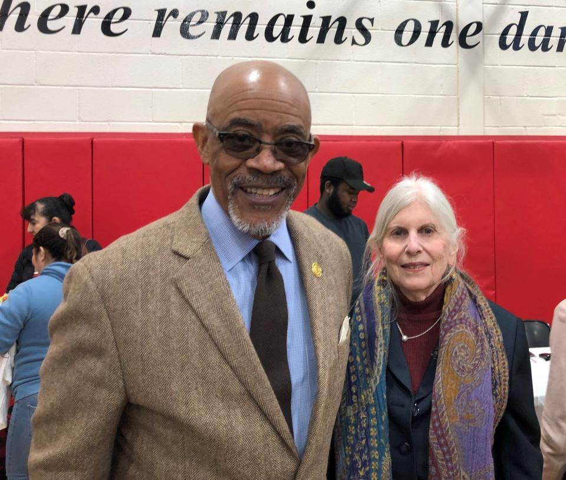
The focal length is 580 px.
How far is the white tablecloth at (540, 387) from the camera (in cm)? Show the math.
Edge pixels: (534, 347), (540, 420)
True span ≈ 33.1 cm
Span in the image = √((540 - 534)² + (420 - 347)²) = 73 px
Depth = focal length × true span / span in the image = 580 × 33.1 / 73 = 263.0 cm
